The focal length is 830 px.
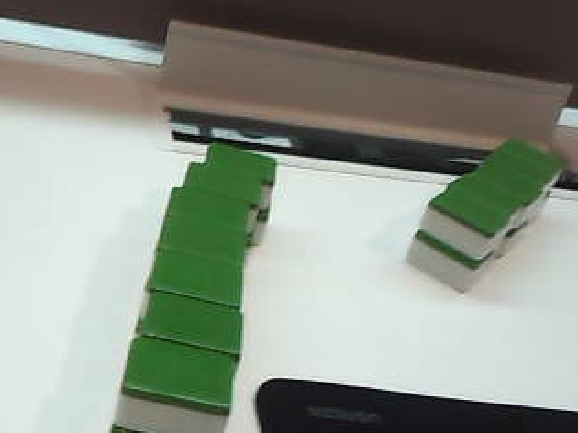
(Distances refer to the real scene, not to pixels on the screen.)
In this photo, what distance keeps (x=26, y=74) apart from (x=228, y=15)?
0.559ft

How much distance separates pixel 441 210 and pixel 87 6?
329 millimetres

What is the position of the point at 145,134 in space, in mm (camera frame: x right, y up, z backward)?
(-103, 59, -597)

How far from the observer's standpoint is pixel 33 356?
37.1 centimetres

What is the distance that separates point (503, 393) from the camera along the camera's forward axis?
1.477 feet

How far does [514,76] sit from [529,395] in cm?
40.2

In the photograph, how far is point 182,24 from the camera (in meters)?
0.65

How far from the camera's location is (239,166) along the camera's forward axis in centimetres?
49.2

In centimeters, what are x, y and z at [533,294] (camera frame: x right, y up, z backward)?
(15.6, -5.1, -55.0)

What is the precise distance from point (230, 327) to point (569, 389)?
217 mm

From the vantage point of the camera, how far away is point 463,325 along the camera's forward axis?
0.49 metres

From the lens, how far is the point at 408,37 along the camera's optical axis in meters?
0.74

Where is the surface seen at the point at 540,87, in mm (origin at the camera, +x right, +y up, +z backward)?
(219, 113, -762)

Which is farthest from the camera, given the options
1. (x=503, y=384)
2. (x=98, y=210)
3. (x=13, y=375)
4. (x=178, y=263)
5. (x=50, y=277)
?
(x=98, y=210)

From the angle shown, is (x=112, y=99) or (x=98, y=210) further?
(x=112, y=99)

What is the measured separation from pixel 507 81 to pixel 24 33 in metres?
0.41

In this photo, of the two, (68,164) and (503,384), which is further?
(68,164)

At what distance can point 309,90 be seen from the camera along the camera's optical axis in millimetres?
703

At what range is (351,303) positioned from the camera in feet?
1.59

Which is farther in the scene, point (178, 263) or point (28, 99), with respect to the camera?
point (28, 99)

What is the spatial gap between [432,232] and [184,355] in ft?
0.79

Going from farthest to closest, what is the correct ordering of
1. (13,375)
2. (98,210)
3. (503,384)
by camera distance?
(98,210), (503,384), (13,375)

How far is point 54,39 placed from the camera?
699mm
